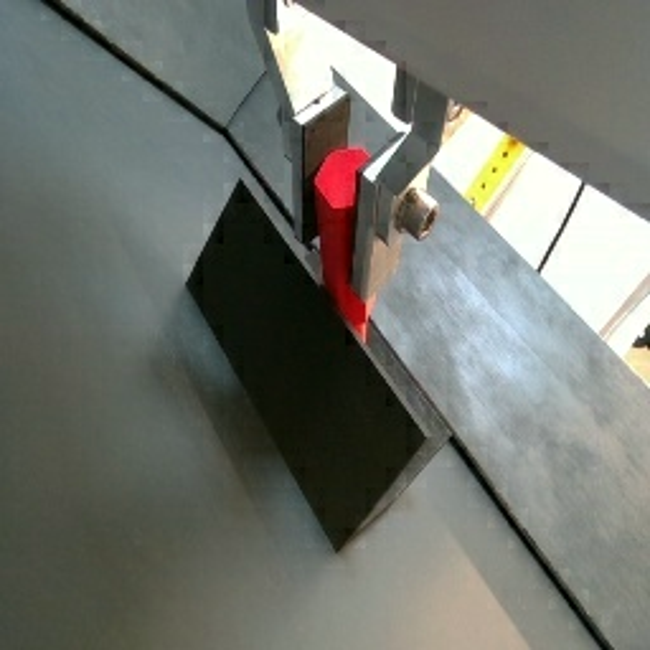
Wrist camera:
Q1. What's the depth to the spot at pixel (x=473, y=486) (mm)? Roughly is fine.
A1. Depth: 325 mm.

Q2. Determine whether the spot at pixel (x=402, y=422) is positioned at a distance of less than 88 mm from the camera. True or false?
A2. False

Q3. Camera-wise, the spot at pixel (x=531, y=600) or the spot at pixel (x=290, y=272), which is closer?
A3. The spot at pixel (x=290, y=272), I think.

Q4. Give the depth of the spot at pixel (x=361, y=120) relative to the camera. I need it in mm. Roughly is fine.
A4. About 537 mm from the camera.

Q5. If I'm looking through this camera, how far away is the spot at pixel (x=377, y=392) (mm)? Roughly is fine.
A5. The spot at pixel (x=377, y=392) sits about 145 mm away.

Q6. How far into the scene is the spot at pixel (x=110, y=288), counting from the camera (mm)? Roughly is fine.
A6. 153 mm.

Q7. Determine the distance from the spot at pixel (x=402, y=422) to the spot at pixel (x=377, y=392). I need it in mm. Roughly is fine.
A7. approx 12 mm

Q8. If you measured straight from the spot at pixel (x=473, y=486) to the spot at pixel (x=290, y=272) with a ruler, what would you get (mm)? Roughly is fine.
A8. Somewhere around 240 mm.

